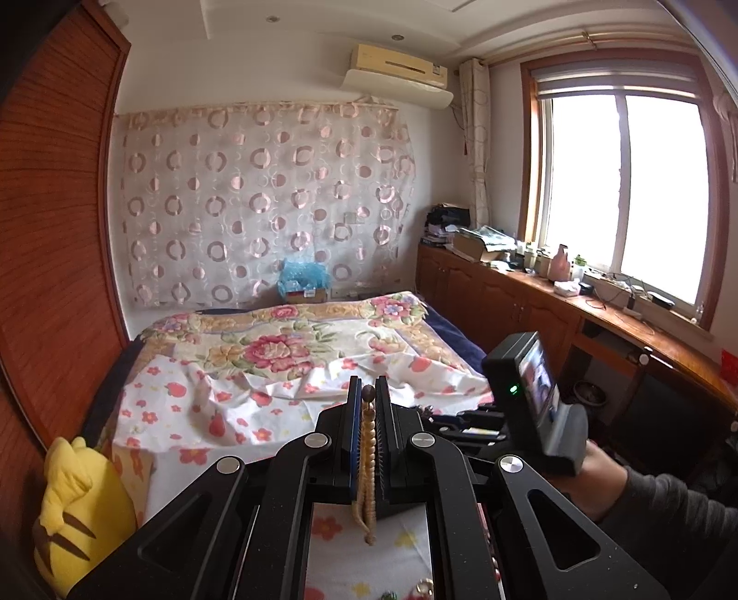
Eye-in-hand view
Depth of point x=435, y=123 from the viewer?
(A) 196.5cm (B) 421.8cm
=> (A)
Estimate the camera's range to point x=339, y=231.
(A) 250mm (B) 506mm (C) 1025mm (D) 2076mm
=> (D)
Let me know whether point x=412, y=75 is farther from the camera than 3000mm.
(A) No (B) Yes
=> (A)
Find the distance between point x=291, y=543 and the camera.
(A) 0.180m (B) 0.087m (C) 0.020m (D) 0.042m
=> (D)
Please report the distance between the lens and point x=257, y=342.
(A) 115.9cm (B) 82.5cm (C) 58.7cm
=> (A)
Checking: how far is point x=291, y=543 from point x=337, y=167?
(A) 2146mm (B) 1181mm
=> (A)
